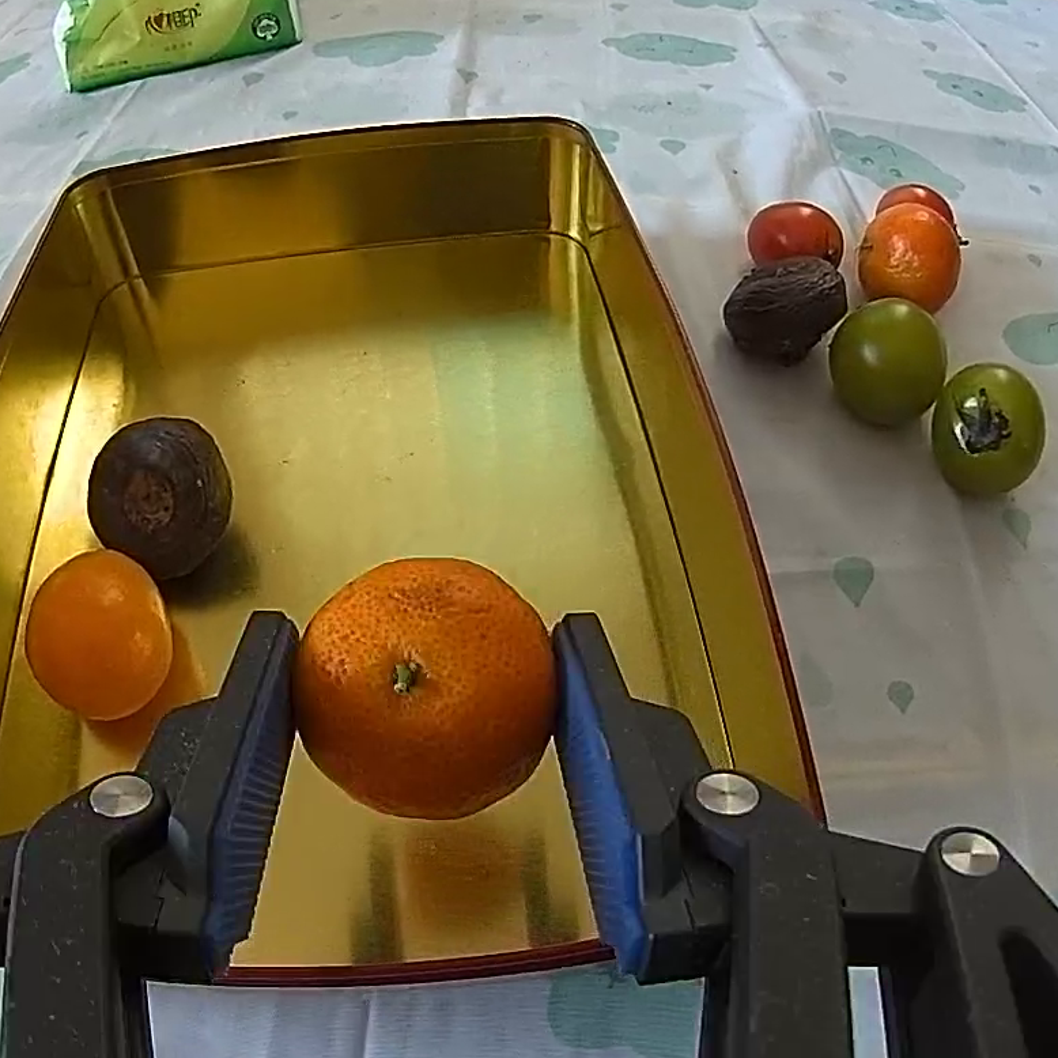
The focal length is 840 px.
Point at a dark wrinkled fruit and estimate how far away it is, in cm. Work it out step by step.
Location: (161, 499)
Edges: (99, 451), (226, 533)
Size in the image = √((226 - 99)² + (533 - 451)²) = 151 px
Real size ≈ 3.9 cm
Depth = focal length · real size / size in the image = 840 · 3.9 / 151 = 21.7 cm
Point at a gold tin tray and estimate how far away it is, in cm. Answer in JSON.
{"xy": [378, 207], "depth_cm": 28.3}
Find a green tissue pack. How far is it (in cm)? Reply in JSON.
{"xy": [181, 10], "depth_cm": 40.5}
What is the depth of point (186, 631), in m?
0.202
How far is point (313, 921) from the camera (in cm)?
15.3
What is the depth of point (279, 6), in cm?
41.3
